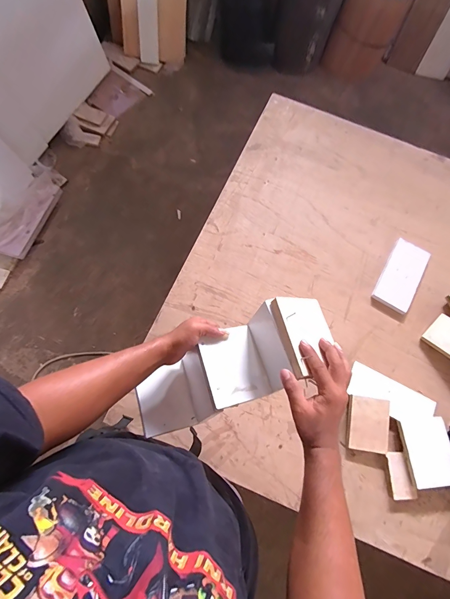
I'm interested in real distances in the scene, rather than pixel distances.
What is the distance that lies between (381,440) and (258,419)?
0.948 ft

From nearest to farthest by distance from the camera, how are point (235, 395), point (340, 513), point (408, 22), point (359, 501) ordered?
point (340, 513)
point (235, 395)
point (359, 501)
point (408, 22)

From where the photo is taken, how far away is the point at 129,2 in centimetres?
165.7

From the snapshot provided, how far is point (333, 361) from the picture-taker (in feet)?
1.59

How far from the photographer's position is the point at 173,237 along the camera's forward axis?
1649 millimetres

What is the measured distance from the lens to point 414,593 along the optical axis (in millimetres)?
1136

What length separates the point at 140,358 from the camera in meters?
0.51

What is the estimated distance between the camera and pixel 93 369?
468 millimetres

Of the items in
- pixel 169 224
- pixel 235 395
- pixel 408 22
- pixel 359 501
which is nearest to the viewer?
pixel 235 395

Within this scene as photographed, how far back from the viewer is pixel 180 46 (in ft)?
6.05

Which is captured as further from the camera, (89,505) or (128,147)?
(128,147)

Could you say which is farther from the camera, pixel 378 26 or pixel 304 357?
pixel 378 26

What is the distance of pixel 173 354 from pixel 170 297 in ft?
0.98

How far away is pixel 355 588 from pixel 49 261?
160.5 cm

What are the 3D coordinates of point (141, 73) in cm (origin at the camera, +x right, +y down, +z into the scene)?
(-48.6, -132.2, 182.6)

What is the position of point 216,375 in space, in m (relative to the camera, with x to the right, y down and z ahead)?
(-0.015, 0.134, 0.547)

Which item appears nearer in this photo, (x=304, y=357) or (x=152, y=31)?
(x=304, y=357)

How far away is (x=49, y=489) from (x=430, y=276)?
3.297ft

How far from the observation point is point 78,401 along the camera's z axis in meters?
0.43

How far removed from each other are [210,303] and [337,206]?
510 millimetres

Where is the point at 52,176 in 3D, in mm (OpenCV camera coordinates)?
(-865, -618, 1564)

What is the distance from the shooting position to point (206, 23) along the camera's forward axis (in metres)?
1.85

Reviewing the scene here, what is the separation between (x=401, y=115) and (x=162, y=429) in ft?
7.03
